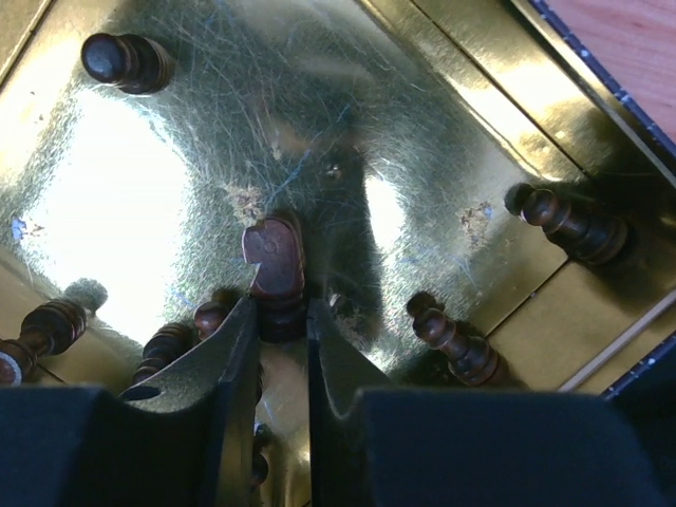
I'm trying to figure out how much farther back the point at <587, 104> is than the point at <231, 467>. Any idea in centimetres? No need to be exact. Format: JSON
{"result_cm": 3}

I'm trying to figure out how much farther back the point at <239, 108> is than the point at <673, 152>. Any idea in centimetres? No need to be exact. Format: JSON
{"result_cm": 4}

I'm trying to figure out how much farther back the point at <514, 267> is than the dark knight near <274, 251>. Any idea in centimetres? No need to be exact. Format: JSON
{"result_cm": 2}

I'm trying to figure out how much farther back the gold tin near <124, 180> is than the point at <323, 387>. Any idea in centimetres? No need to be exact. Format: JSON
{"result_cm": 6}

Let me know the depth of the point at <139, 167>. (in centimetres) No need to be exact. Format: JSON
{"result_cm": 14}

